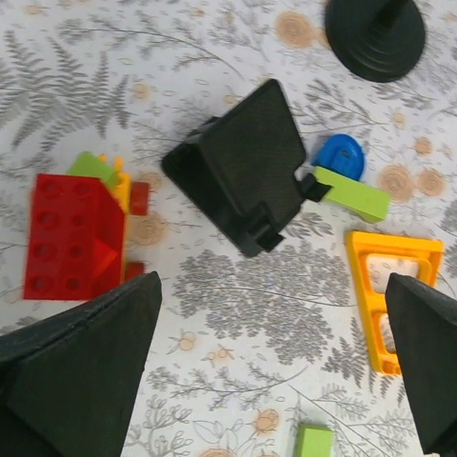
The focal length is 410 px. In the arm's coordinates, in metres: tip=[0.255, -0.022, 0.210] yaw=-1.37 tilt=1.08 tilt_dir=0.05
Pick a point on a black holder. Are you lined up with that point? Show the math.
Black holder: pixel (231, 166)
Spot straight below the gripper: (207, 299)
Error right in the image ≈ 0.000 m
Error up in the image ≈ 0.079 m
Image right, in the arm's axes = (cos(yaw), sin(yaw)) = (cos(-1.37), sin(-1.37)) = (0.199, -0.980)
Image up, in the arm's axes = (-sin(yaw), cos(yaw)) = (0.980, 0.199)
Move = error right · image right + error up · image up = 0.000 · (0.199, -0.980) + 0.079 · (0.980, 0.199) = (0.077, 0.016) m
Target = tip + move = (0.255, -0.022) + (0.077, 0.016) = (0.332, -0.006) m
Distance to move = √(0.077² + 0.016²) = 0.079 m
Lined up (within 0.02 m)? 0.079 ≥ 0.02, so no
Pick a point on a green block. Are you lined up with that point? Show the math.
Green block: pixel (89, 167)
Spot straight below the gripper: (207, 299)
Error right in the image ≈ -0.090 m
Error up in the image ≈ 0.087 m
Image right, in the arm's axes = (cos(yaw), sin(yaw)) = (cos(-1.37), sin(-1.37)) = (0.199, -0.980)
Image up, in the arm's axes = (-sin(yaw), cos(yaw)) = (0.980, 0.199)
Move = error right · image right + error up · image up = -0.090 · (0.199, -0.980) + 0.087 · (0.980, 0.199) = (0.067, 0.106) m
Target = tip + move = (0.255, -0.022) + (0.067, 0.106) = (0.322, 0.084) m
Distance to move = √(0.067² + 0.106²) = 0.125 m
Lined up (within 0.02 m)? 0.125 ≥ 0.02, so no
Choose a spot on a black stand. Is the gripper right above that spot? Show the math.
Black stand: pixel (374, 29)
Spot straight below the gripper: (207, 299)
Error right in the image ≈ 0.155 m
Error up in the image ≈ 0.269 m
Image right, in the arm's axes = (cos(yaw), sin(yaw)) = (cos(-1.37), sin(-1.37)) = (0.199, -0.980)
Image up, in the arm's axes = (-sin(yaw), cos(yaw)) = (0.980, 0.199)
Move = error right · image right + error up · image up = 0.155 · (0.199, -0.980) + 0.269 · (0.980, 0.199) = (0.294, -0.098) m
Target = tip + move = (0.255, -0.022) + (0.294, -0.098) = (0.549, -0.120) m
Distance to move = √(0.294² + (-0.098)²) = 0.310 m
Lined up (within 0.02 m)? 0.310 ≥ 0.02, so no
